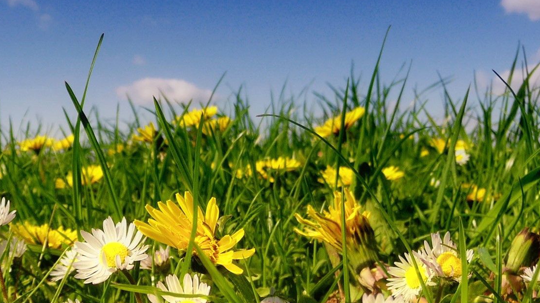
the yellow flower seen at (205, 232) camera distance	7.0 inches
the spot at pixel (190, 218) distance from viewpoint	7.0 inches
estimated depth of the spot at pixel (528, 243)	7.9 inches
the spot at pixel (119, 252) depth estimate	7.6 inches
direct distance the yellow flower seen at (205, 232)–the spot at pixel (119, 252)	1.1 inches
